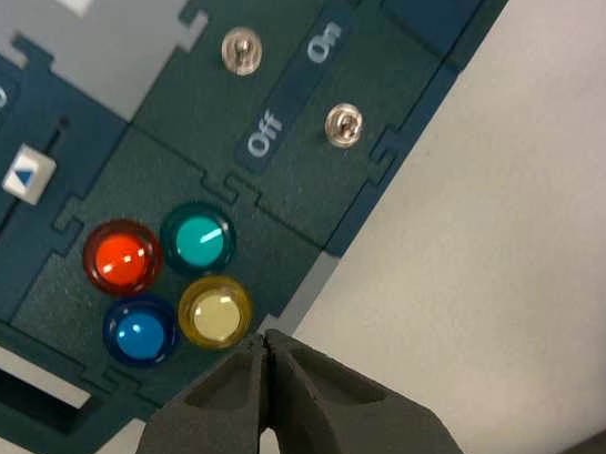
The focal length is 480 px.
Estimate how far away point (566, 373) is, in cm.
35.4
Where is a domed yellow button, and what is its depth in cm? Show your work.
Position in the image: (215, 313)
Endpoints: (178, 312), (252, 312)
Size in pixels = 252 − 178 = 74 px
Actual size ≈ 3.3 cm
Distance = focal length × actual size ÷ size in pixels = 480 × 3.3 ÷ 74 = 21.4 cm
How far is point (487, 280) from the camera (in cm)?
33.2
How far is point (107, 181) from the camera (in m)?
0.201
